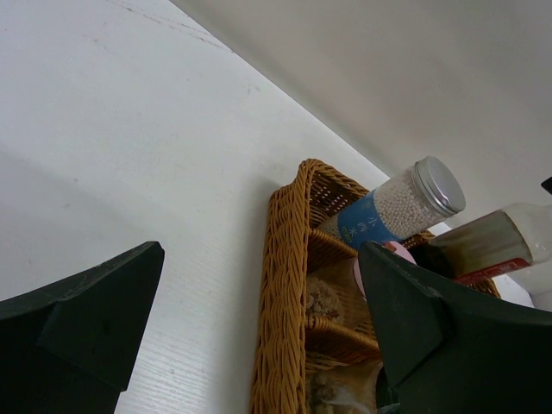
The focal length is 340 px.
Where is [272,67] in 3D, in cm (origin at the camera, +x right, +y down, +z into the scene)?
(0.4, -23.7, 55.2)

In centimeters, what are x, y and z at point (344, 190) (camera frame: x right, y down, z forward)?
(8.8, -2.5, 39.4)

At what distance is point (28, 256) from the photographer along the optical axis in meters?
0.22

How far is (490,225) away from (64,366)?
0.40m

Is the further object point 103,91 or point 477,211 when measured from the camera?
point 477,211

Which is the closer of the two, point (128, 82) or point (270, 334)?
point (270, 334)

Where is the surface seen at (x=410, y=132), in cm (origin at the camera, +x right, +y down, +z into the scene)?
(24.7, -14.0, 58.9)

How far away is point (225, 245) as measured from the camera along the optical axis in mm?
320

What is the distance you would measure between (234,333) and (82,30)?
0.34 meters

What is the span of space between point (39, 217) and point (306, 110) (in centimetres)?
42.5

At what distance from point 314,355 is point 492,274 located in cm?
21.4

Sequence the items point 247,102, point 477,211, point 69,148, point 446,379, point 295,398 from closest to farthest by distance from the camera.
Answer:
1. point 446,379
2. point 295,398
3. point 69,148
4. point 247,102
5. point 477,211

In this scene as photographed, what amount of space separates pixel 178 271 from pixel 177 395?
0.09 metres

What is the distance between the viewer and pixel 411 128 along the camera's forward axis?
0.58m

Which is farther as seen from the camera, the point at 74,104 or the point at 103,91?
the point at 103,91

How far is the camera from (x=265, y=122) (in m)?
0.46

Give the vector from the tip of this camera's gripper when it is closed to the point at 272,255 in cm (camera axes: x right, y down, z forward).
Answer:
(0.7, 2.6, 17.6)

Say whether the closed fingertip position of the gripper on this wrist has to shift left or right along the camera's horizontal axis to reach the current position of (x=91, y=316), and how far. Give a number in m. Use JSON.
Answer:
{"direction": "left", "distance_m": 0.045}

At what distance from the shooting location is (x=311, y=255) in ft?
1.10

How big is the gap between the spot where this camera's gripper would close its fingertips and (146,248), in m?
0.05

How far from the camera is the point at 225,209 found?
342 mm

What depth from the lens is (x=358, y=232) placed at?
339mm

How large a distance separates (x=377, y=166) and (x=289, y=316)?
0.45 metres

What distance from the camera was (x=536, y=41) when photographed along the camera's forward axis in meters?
0.45

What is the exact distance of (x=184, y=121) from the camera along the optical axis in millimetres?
368

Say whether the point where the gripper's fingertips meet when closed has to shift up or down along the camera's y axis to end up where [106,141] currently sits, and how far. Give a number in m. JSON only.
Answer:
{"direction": "up", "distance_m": 0.079}

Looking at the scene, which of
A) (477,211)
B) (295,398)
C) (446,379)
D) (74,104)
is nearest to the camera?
(446,379)
